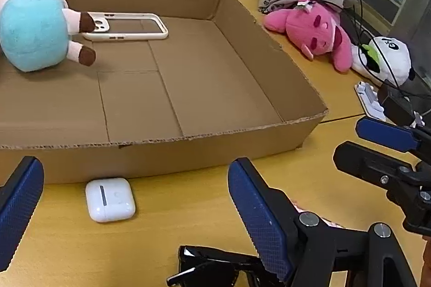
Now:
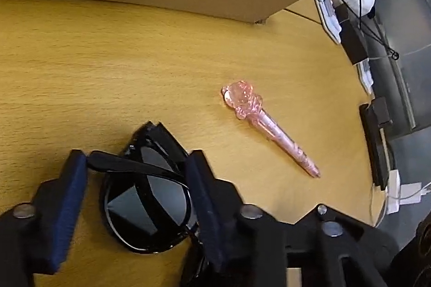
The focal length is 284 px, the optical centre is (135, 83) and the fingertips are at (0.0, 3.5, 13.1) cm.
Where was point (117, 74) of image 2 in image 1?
[206, 208]
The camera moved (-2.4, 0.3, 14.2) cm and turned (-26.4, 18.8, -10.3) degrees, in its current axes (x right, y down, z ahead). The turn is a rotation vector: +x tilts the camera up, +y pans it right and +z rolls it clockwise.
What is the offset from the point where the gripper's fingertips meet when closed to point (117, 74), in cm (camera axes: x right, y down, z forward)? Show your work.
In image 1: (206, 208)
Lens distortion: too large to triangulate
Depth by eye ≈ 15.5 cm
Right of the camera = (x - centre x) × depth / focal length = (117 - 135) × 15.5 / 284 = -1.0 cm
Down from the camera = (y - centre y) × depth / focal length = (74 - 83) × 15.5 / 284 = -0.5 cm
Offset = (right, down, depth) - fingertips = (-1.0, -0.5, 15.5) - (0.0, 3.5, 13.1) = (-1.0, -4.0, 2.4) cm
If I closed now, would that point be between the fingertips? no
